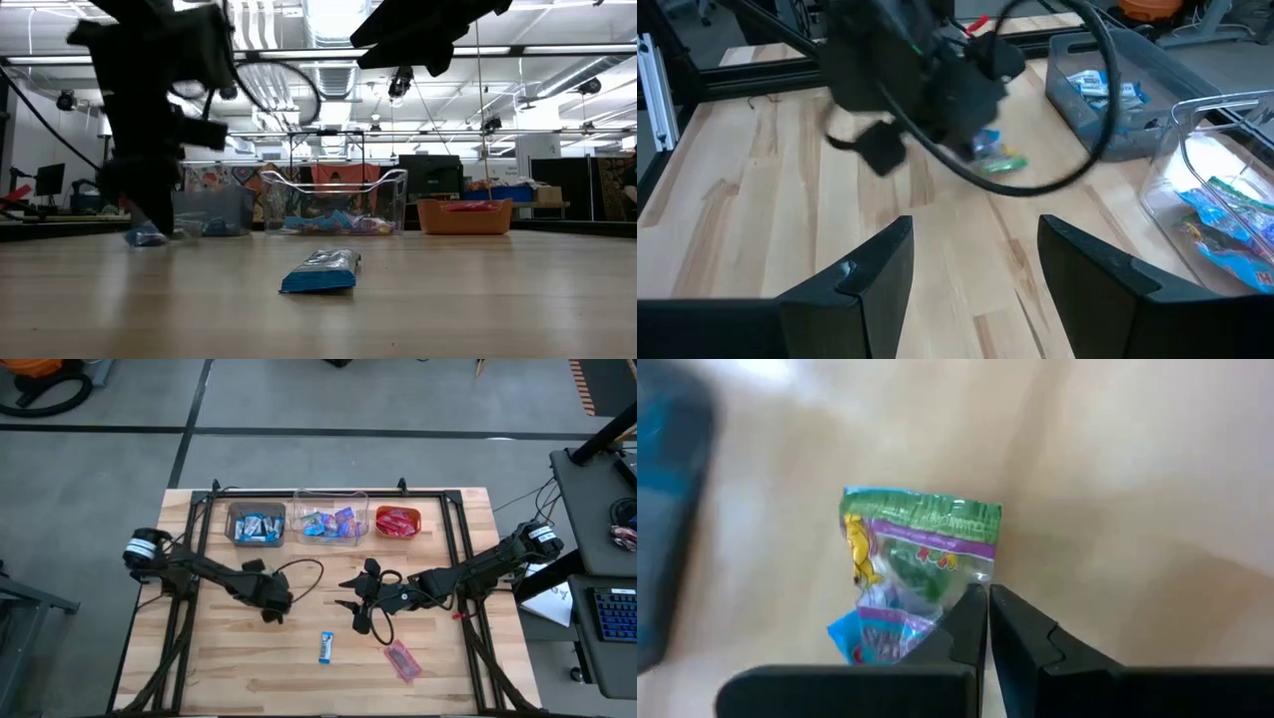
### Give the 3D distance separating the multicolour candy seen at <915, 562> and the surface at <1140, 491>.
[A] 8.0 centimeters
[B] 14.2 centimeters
A

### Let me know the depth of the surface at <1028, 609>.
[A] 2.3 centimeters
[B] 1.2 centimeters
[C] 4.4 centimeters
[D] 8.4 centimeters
D

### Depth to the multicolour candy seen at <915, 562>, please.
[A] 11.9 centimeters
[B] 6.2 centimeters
A

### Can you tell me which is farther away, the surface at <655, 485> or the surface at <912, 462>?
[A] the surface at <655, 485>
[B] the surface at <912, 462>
A

